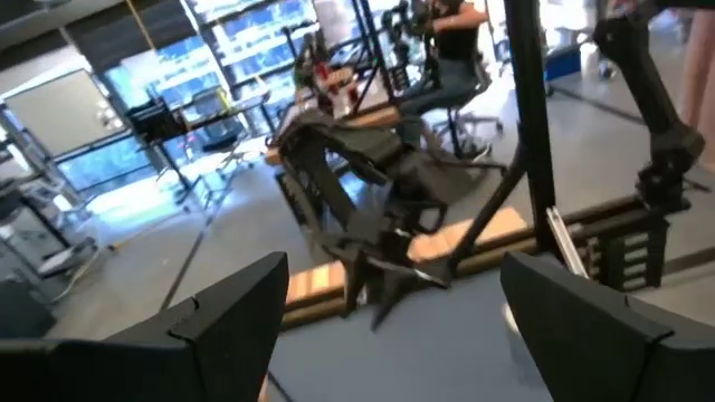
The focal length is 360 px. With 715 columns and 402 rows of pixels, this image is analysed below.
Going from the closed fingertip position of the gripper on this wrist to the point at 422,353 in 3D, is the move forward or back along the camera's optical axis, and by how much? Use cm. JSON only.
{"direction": "forward", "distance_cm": 53.7}

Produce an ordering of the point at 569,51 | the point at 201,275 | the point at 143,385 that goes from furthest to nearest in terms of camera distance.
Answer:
the point at 569,51
the point at 201,275
the point at 143,385

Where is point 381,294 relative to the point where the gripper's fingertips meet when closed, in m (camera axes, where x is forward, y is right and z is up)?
(0.675, 0.034, -0.176)

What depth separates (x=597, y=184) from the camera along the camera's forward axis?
2.31m

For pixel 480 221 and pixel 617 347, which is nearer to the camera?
pixel 617 347

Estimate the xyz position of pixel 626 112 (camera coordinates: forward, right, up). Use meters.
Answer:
(3.000, 2.225, 0.773)

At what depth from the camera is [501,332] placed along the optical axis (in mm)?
637

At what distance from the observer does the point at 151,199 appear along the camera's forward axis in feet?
13.45

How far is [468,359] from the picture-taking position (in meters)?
0.61

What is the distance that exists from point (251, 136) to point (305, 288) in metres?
3.44

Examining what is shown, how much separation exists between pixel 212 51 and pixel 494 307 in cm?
399.9

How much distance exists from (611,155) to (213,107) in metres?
3.68

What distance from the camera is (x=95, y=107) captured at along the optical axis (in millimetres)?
3468

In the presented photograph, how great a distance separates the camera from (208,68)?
3839 millimetres

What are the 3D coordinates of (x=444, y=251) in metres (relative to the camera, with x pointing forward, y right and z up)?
(0.840, 0.193, -0.110)

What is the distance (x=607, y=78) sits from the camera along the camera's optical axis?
3725 mm

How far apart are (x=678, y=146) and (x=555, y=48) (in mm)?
3799

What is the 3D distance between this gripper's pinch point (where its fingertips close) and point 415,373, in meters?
0.58

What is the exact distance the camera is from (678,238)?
183.4 centimetres

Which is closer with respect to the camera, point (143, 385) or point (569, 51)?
point (143, 385)

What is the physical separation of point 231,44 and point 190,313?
4334 mm

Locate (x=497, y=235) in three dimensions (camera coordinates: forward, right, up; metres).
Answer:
(0.823, 0.312, -0.070)

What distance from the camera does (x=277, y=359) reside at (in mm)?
737

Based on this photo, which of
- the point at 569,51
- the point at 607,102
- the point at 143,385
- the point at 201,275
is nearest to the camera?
the point at 143,385

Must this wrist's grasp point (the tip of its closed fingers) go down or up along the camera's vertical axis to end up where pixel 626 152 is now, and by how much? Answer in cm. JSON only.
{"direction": "up", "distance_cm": 38.3}

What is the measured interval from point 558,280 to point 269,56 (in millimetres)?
4262

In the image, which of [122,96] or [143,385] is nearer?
[143,385]
